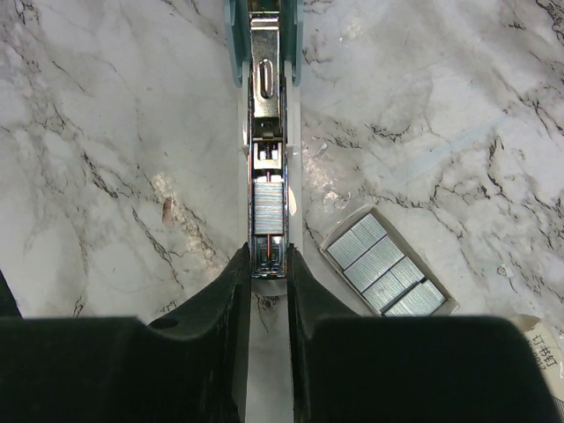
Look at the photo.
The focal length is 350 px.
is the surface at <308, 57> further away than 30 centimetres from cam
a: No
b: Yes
a
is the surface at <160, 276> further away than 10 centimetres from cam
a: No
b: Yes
b
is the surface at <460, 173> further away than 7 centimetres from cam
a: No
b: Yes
b
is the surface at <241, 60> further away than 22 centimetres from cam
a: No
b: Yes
a
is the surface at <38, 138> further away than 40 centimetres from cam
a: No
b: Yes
a
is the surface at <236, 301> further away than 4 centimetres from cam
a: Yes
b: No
a
